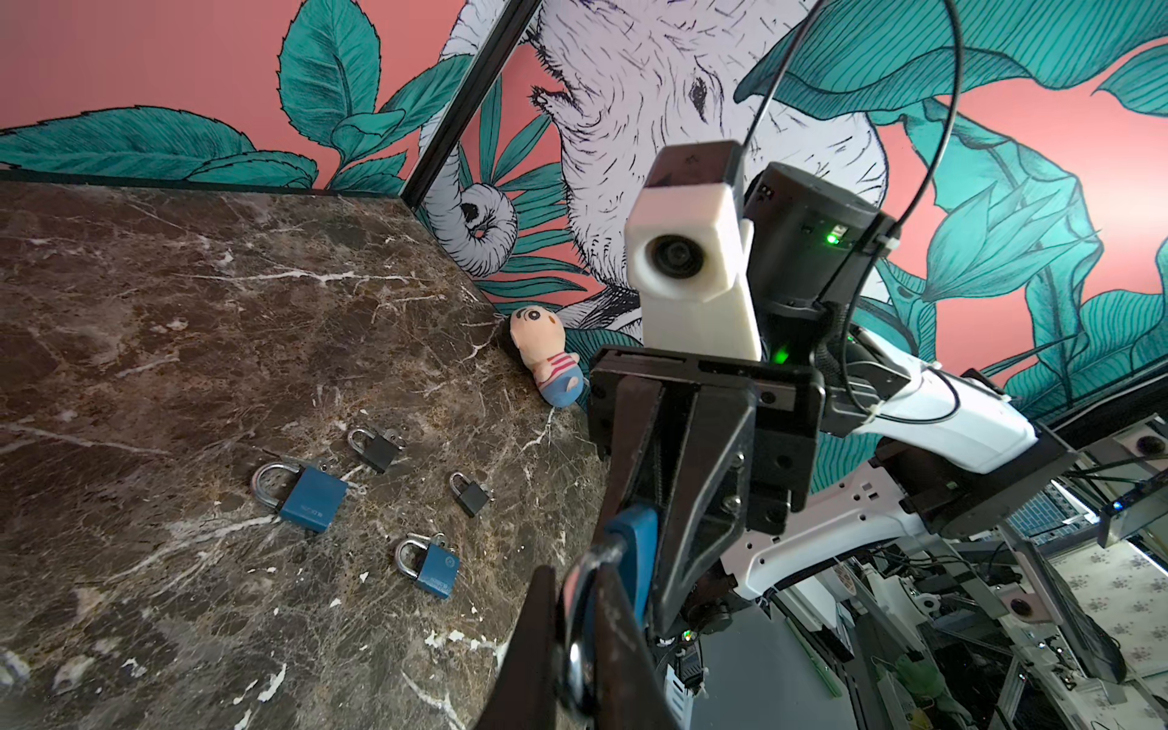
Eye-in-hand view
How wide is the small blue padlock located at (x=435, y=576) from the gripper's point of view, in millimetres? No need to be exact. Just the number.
61
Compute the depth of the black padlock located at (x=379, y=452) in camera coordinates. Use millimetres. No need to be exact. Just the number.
428
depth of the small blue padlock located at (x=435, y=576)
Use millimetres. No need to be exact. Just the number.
387
